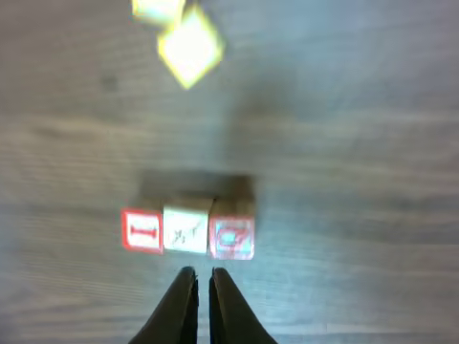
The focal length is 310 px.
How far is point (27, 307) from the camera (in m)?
0.299
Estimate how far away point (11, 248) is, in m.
0.282
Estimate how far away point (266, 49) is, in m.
0.199
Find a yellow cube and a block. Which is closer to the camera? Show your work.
Yellow cube: pixel (190, 44), depth: about 17.7 cm
Block: pixel (142, 221), depth: about 21.5 cm
Compare the depths: 17.7 < 21.5
Closer: yellow cube
